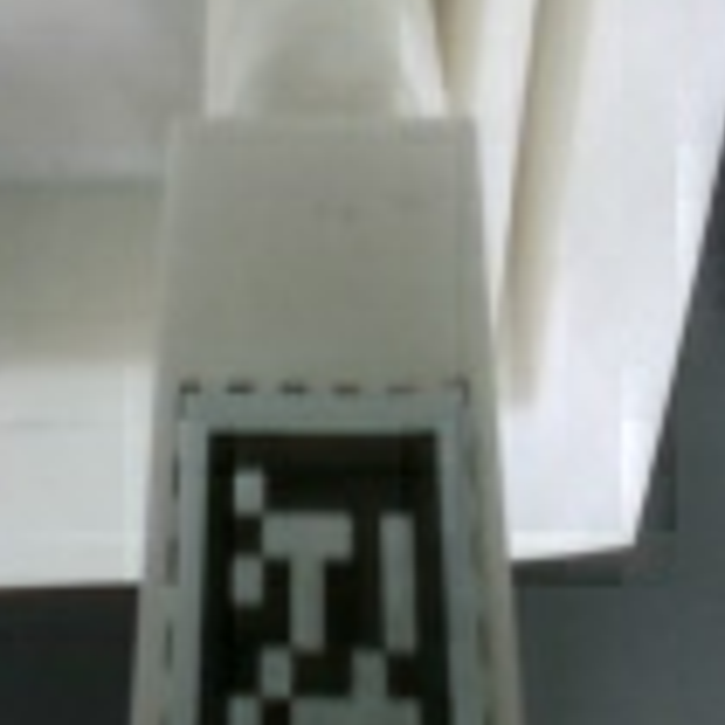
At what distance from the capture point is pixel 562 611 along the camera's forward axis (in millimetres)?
233

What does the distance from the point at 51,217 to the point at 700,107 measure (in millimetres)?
97

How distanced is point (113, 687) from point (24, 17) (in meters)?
0.093

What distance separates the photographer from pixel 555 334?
0.168 m

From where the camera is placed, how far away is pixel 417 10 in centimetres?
15.1

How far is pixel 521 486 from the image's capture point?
18.0 centimetres

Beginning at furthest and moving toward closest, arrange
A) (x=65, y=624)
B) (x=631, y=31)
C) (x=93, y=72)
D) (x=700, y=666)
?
(x=700, y=666), (x=65, y=624), (x=93, y=72), (x=631, y=31)

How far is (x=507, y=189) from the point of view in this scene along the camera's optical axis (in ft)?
0.514

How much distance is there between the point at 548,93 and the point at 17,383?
3.17 inches

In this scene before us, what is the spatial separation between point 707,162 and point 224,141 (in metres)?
0.087

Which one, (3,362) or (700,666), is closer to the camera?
(3,362)

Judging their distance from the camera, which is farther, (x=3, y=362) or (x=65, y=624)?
(x=65, y=624)

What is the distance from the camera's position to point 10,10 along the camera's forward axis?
165 millimetres

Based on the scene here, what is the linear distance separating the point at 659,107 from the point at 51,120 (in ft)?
0.301

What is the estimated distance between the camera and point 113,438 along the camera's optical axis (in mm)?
166

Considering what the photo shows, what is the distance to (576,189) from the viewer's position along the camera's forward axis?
15.9 centimetres

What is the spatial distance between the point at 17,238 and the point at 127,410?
0.083 feet

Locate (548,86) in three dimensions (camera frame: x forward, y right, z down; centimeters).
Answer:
(15.2, 2.5, -2.1)

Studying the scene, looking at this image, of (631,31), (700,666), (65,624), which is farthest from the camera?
(700,666)

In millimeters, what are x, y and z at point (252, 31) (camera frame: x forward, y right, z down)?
(140, -14, -24)

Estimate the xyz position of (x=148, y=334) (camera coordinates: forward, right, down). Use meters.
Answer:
(0.165, -0.033, -0.002)

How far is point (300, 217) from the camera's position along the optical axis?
9.4 centimetres

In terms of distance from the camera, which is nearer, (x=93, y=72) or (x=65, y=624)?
(x=93, y=72)
